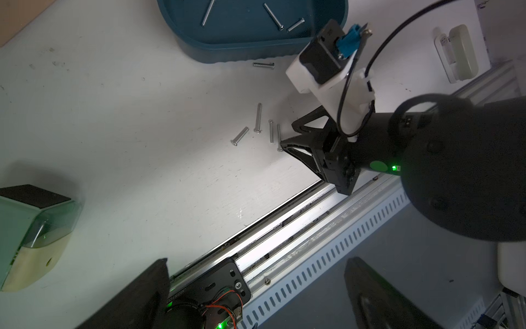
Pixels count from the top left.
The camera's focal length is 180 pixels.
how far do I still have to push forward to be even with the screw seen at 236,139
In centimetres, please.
20.0 cm
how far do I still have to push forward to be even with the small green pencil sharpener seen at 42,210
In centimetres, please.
7.9 cm
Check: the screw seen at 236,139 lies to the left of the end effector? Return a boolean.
true
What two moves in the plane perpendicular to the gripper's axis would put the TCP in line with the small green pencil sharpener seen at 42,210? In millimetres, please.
left: 213 mm and down: 33 mm
